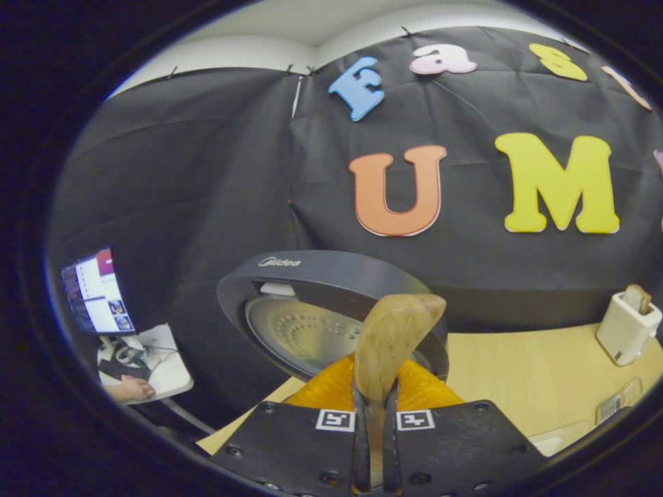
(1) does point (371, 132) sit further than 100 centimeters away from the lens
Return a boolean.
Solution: False
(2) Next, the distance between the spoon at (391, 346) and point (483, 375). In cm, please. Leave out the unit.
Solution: 51.5
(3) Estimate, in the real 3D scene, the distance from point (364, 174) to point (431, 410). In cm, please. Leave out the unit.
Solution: 75.2
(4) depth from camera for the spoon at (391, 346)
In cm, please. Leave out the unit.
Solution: 8.4
